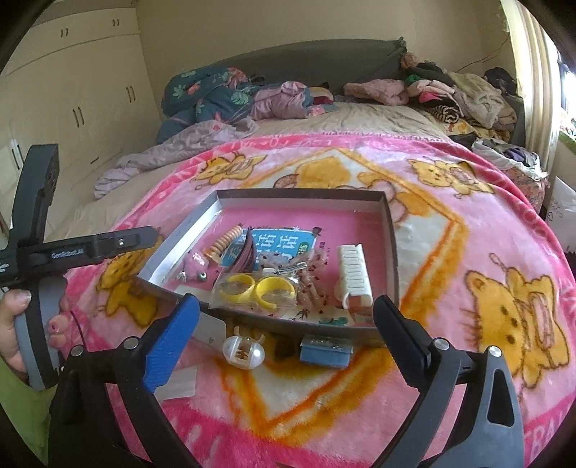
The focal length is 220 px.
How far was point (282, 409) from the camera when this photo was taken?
152 millimetres

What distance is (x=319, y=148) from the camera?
60.0 centimetres

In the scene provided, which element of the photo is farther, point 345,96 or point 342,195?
point 345,96

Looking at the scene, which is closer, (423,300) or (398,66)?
(423,300)

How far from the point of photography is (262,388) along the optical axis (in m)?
0.170

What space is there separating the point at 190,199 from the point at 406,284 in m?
0.458

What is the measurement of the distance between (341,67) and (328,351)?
2046 mm

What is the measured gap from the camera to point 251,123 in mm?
1024

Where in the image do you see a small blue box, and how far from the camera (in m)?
(326, 349), 0.164 m

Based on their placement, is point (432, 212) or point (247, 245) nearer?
point (247, 245)

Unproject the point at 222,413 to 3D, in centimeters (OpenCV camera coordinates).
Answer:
(-5.9, 16.5, 15.1)

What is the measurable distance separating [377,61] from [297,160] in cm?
167.8

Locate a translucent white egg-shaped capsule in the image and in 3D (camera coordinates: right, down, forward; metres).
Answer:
[243,351], at (-0.037, 0.100, 0.172)

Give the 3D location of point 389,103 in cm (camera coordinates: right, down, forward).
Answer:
(71.8, -92.3, 121.2)

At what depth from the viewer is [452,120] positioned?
100.6 cm

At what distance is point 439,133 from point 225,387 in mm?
1059

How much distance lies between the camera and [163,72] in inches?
72.82

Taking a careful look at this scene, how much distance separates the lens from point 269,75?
1633 millimetres

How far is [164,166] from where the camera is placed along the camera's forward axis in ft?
2.897
